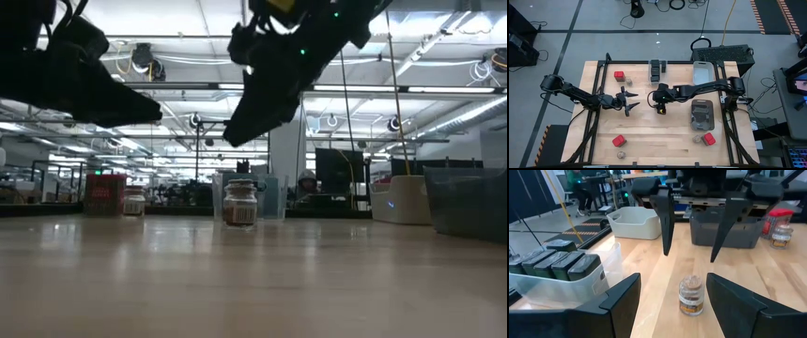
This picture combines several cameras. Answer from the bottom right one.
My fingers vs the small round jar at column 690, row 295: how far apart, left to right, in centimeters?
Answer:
Right: 4 cm.
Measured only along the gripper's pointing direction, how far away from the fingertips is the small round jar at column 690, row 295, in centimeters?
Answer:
About 10 cm.
